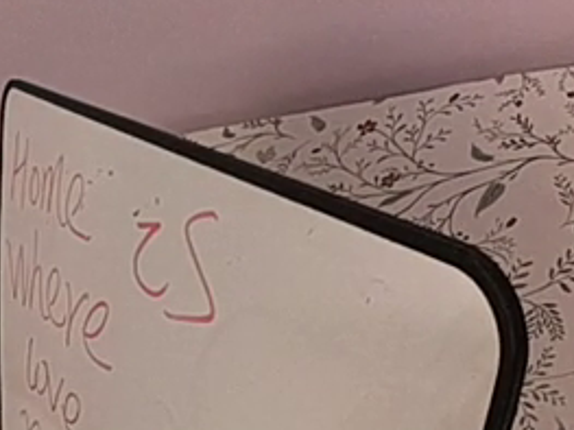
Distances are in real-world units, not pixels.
Input: Now find how far the spot at pixel (252, 284) is from the spot at pixel (22, 287). Tell me briefly.
Output: It's about 0.264 metres.
Input: What's the range from the camera to the spot at pixel (22, 287)? Tell me briefly.
Output: Depth: 0.461 metres.
Input: Can you tell me which is farther away, the spot at pixel (156, 12) or the spot at pixel (479, 236)? Tell me briefly.
Output: The spot at pixel (156, 12).
